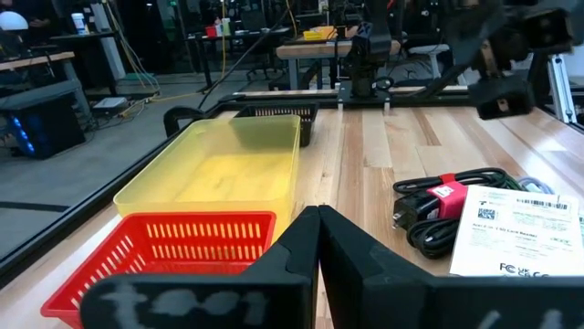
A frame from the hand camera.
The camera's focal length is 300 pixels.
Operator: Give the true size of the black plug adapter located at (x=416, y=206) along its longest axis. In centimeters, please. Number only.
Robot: 5.1
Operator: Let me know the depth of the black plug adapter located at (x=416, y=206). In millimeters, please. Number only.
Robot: 308
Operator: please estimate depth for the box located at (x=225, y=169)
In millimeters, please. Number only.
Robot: 487
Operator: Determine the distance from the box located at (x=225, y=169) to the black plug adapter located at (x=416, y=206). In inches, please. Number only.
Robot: 11.9
